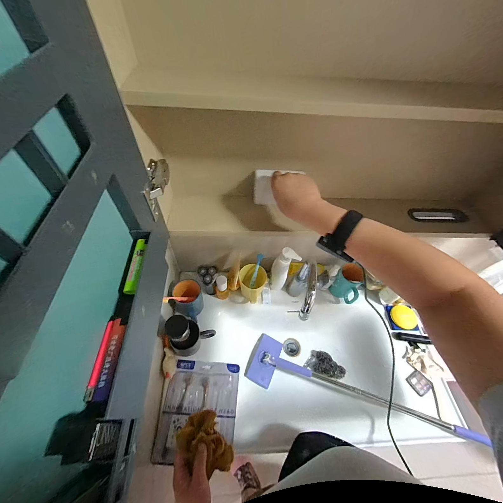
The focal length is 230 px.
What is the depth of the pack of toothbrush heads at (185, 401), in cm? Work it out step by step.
Endpoints: (238, 365), (153, 463)
Real size ≈ 33.0 cm
Apparent size = √((238 - 153)² + (463 - 365)²) = 130 px
Depth = focal length × real size / apparent size = 230 × 33.0 / 130 = 58.4 cm
